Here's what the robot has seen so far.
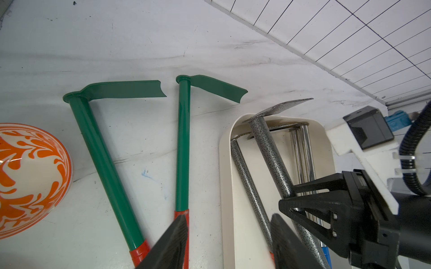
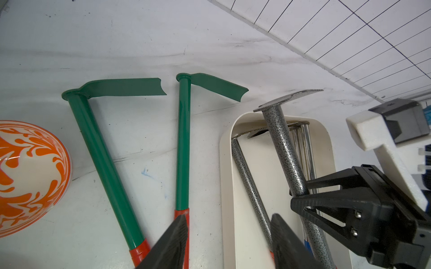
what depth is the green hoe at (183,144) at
267 mm
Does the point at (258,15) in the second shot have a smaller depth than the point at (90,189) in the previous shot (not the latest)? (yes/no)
no
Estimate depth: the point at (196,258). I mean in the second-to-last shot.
264 mm
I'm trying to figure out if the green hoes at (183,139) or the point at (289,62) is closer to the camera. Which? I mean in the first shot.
the green hoes at (183,139)
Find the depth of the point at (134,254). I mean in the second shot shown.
215 mm
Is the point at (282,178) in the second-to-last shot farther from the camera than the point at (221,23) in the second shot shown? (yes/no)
no
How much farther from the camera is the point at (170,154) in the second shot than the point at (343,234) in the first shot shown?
122 mm
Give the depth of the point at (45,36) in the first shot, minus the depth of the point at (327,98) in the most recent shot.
-259 mm
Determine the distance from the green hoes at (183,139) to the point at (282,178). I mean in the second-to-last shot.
171 mm
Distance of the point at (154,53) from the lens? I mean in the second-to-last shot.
302 mm
